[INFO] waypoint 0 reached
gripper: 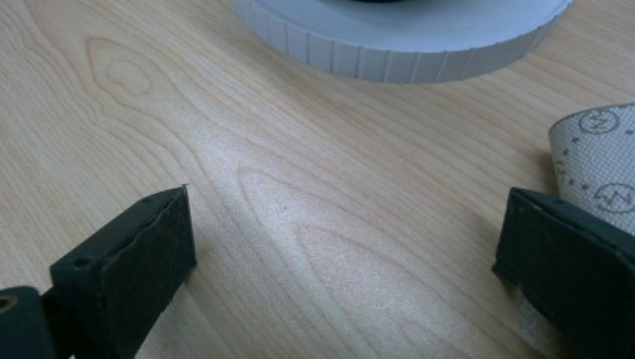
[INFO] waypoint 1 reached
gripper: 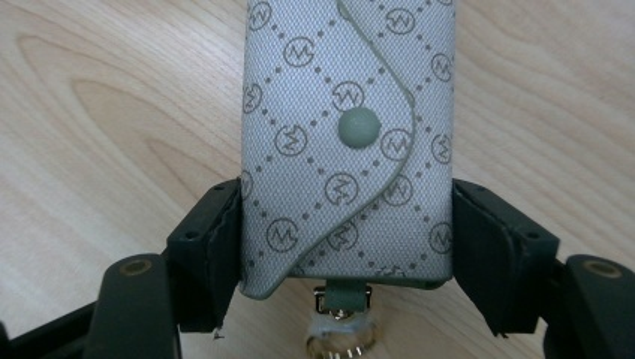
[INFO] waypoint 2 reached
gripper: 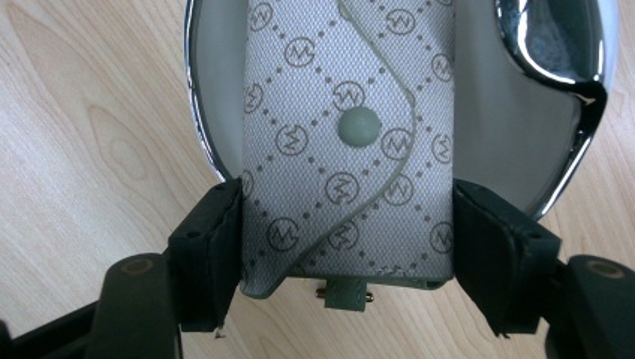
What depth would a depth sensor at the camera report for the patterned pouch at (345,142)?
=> Relative to the camera, the patterned pouch at (345,142) sits at a depth of 8.5 centimetres.
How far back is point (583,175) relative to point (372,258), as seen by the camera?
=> The difference in camera distance, point (583,175) minus point (372,258), is 13.4 centimetres.
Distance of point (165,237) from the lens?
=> Point (165,237) lies at roughly 18.3 centimetres from the camera.
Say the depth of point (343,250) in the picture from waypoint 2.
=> The estimated depth of point (343,250) in the picture from waypoint 2 from the camera is 8.6 centimetres.
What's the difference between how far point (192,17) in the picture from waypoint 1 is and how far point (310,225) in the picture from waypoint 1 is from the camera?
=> Compared with point (310,225) in the picture from waypoint 1, point (192,17) in the picture from waypoint 1 is farther from the lens by 4.9 centimetres.
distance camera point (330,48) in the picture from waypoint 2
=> Measured from the camera, point (330,48) in the picture from waypoint 2 is 8.5 centimetres away.
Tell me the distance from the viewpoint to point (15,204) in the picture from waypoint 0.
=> Point (15,204) in the picture from waypoint 0 lies at roughly 10.4 centimetres from the camera.
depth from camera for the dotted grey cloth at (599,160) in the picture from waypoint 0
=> Measured from the camera, the dotted grey cloth at (599,160) in the picture from waypoint 0 is 8.9 centimetres away.
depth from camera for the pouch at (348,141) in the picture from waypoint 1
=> The distance from the camera to the pouch at (348,141) in the picture from waypoint 1 comes out to 8.2 centimetres.
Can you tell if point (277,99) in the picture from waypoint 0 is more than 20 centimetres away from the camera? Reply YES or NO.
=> NO
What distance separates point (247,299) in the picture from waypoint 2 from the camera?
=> Point (247,299) in the picture from waypoint 2 appears at a camera distance of 19.8 centimetres.
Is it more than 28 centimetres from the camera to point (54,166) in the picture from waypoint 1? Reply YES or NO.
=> NO
